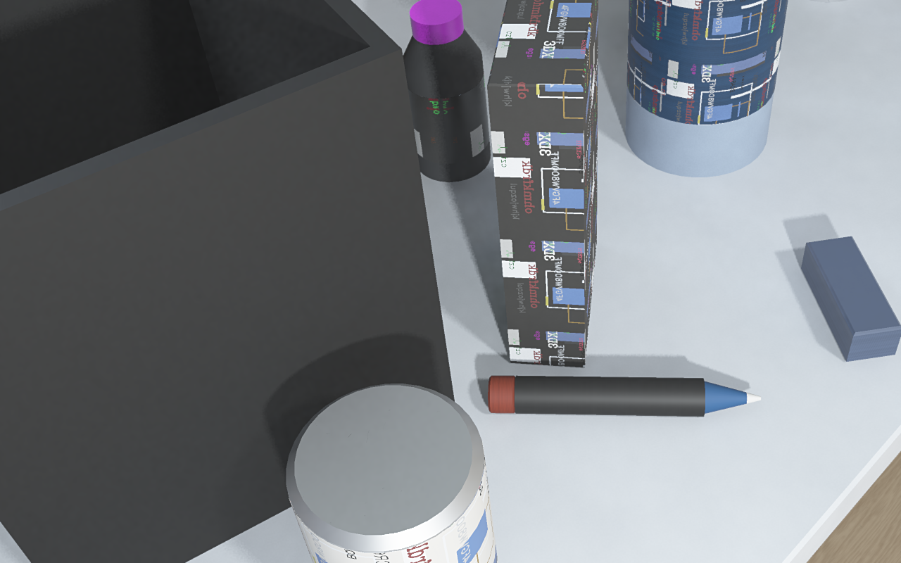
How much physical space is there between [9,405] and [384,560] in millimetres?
147

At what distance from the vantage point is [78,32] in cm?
62.2

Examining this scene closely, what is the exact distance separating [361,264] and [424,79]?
20.9cm

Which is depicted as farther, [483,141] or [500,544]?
[483,141]

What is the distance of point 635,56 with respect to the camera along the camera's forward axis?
2.024 feet

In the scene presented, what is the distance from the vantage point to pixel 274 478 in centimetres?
48.9

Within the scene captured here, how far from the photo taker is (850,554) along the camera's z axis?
119.1 centimetres

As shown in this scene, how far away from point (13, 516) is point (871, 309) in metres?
0.406

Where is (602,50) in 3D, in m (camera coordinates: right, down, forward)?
(0.107, -0.162, 0.746)

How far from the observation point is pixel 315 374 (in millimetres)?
460

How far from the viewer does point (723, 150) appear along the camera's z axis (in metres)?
0.630

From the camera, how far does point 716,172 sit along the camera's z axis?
64.2cm

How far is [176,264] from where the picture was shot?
0.385 metres

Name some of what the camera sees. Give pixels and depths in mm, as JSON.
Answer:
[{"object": "box", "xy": [546, 174], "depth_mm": 460}, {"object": "marker", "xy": [611, 395], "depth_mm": 516}]

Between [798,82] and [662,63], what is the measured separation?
150 millimetres

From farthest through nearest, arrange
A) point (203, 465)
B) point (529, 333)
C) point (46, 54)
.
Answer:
point (46, 54), point (529, 333), point (203, 465)

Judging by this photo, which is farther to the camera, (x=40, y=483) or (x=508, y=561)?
(x=508, y=561)

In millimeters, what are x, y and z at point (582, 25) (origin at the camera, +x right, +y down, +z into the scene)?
(56, -109, 453)
